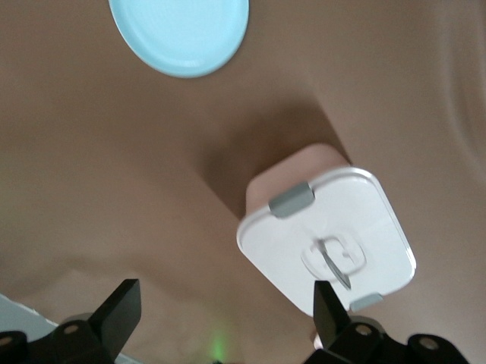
To center on the box @ (379, 220), the arm must translate right.
